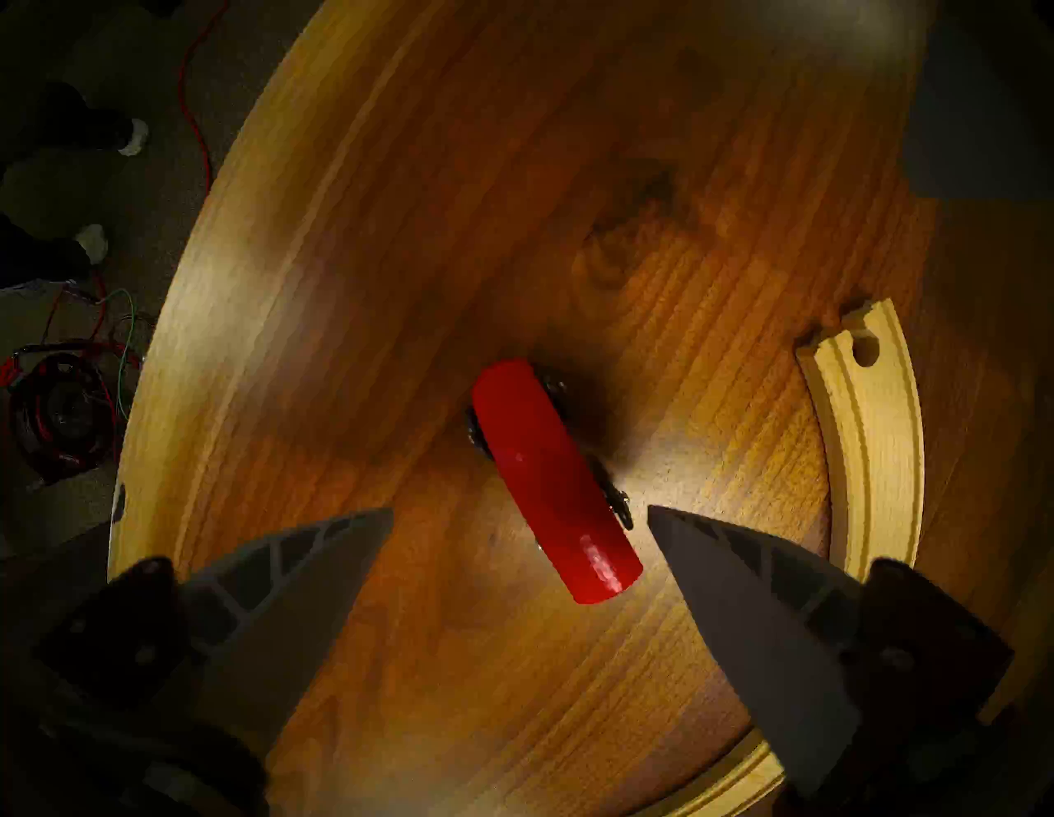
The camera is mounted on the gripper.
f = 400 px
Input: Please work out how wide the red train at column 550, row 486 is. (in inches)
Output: 0.9 inches.
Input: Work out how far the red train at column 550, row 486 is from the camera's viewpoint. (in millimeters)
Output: 104 millimeters.
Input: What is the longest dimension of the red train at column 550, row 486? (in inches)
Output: 2.9 inches.
